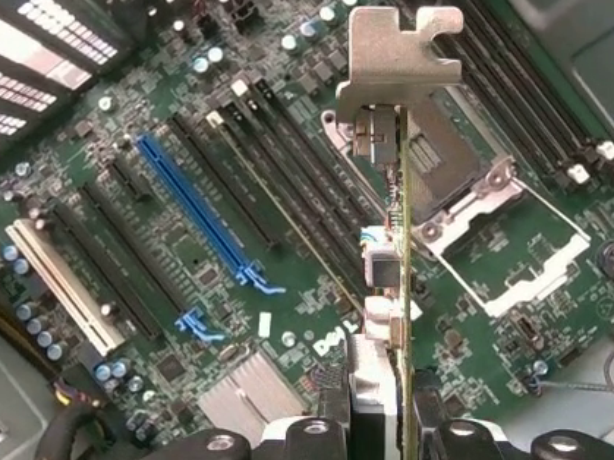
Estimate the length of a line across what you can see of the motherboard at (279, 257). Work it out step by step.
Physical size ≈ 30.9 cm
Endpoints: (114, 403), (531, 36)
Apparent size = √((531 - 114)² + (403 - 36)²) = 555 px
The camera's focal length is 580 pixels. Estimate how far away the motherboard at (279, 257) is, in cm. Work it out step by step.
Distance = focal length · physical size / apparent size = 580 · 30.9 / 555 = 32.3 cm
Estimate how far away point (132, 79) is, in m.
0.320
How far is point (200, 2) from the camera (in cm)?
29.4
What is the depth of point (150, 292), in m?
0.318
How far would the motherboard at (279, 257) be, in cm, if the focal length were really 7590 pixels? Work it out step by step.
Distance = focal length · physical size / apparent size = 7590 · 30.9 / 555 = 422.6 cm
